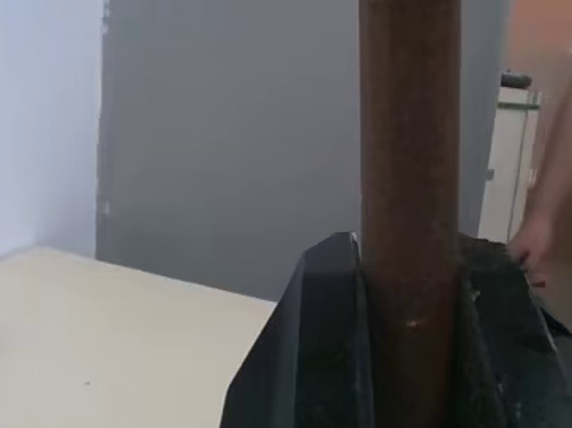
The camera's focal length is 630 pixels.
Q: What margin of depth does the spot at column 98, row 147 have over the spot at column 367, row 21 (centimeters)? Answer in JSON.
A: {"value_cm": 79.9}
Q: Tell me how far into the scene the spot at column 441, row 24 sits, measured from the camera. (Unit: centimeters) Answer in JSON.
A: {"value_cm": 6.9}
Q: What is the Euclidean distance between the spot at column 408, row 177 and the spot at column 441, row 24 (centimeters)? Answer in JSON.
A: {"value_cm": 1.8}
Q: Could you estimate how far the spot at column 500, row 373 is from the camera (centimeters)? Answer in JSON.
A: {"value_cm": 6.1}
